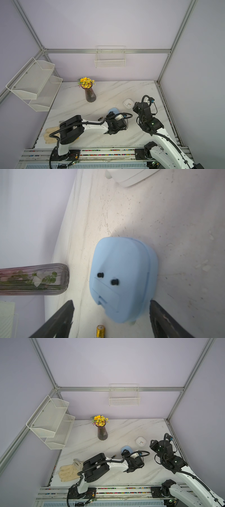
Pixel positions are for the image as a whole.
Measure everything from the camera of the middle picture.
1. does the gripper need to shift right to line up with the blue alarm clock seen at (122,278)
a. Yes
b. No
a.
